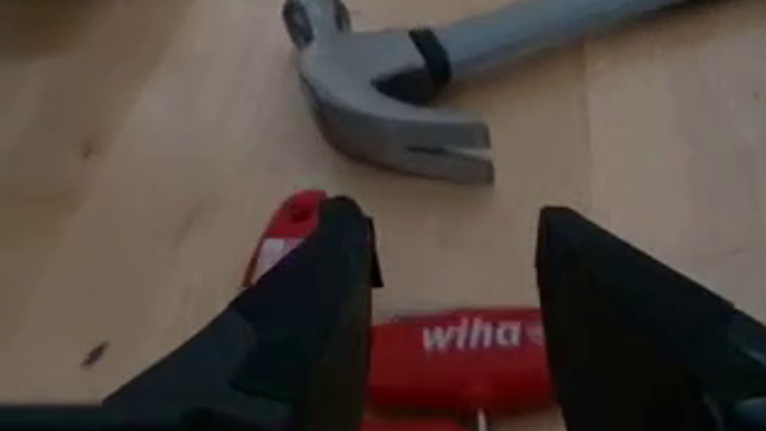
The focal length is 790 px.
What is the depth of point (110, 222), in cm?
26.8
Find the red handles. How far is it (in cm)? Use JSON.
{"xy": [446, 359], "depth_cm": 19.6}
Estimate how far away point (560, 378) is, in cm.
9.5
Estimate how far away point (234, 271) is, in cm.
24.3
